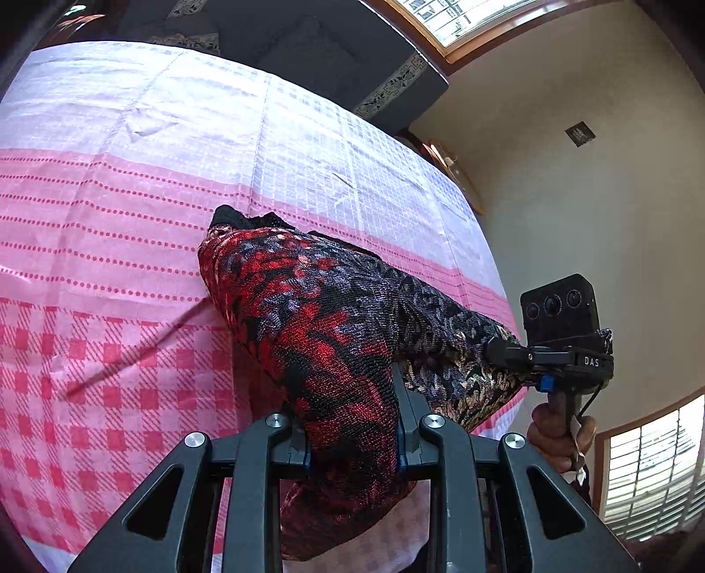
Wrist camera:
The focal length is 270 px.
Query: distance from camera to the spot at column 164, row 247, in centimetres?
Result: 15.8
Query: Identify whichever of the spot at column 442, row 320 and the patterned garment @ column 335, row 317 lies farther from the camera.
Result: spot at column 442, row 320
Query: How much distance lies between the spot at column 164, row 247 and the patterned garment @ column 335, row 317, point to point, in centimetres?
Result: 15.4
Query: What is the distance between the camera and the spot at column 312, row 441, in centimetres?
Result: 7.5
Query: Depth estimate for the spot at column 248, row 148, please. In centimetres, please.
Result: 24.4
Query: Estimate how far from the lens the spot at column 480, row 99 is. In centimetres, please.
Result: 127.0
